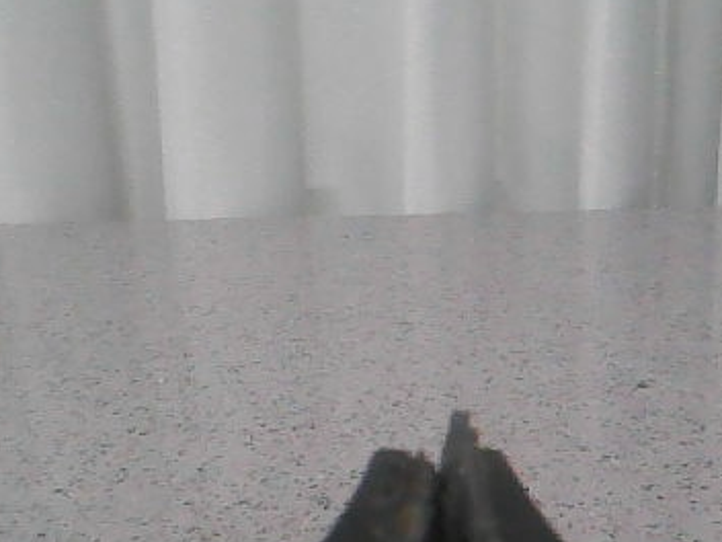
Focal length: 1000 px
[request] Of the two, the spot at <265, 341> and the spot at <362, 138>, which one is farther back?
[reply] the spot at <362, 138>
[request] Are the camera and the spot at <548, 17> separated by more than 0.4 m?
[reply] yes
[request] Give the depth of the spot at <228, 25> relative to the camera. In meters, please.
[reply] 0.725 m
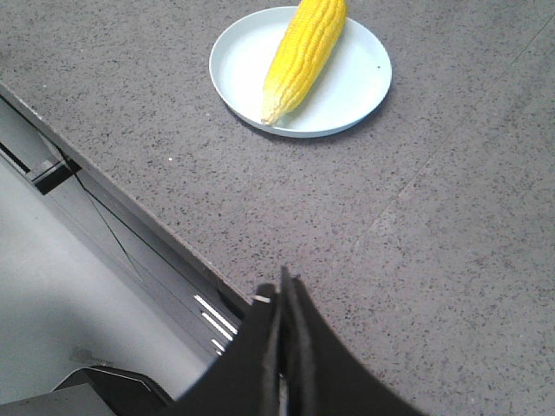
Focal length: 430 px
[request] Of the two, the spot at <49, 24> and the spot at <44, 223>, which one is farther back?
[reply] the spot at <44, 223>
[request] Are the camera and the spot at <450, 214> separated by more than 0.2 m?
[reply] yes
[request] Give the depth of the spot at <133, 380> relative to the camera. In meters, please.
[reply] 1.116 m
